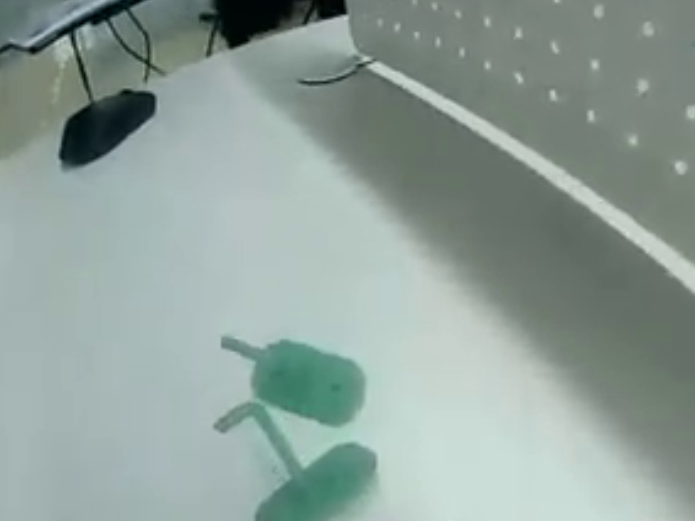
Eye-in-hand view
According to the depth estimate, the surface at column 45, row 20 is 57 cm from the camera.
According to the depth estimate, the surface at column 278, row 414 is 18 cm from the camera.
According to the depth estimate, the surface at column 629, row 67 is 18 cm from the camera.
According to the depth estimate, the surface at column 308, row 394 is 18 cm from the camera.
